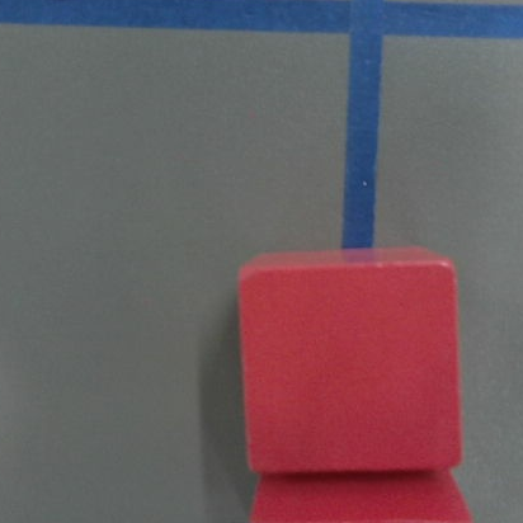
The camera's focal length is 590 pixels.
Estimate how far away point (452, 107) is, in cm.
18.2
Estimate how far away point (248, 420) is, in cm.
13.7
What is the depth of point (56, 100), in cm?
18.6
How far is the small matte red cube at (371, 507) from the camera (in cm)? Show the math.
Real size ≈ 4.7 cm
Endpoints: (254, 507), (466, 507)
Size in pixels = 466 - 254 = 212 px
Distance = focal length · real size / size in pixels = 590 · 4.7 / 212 = 13.1 cm
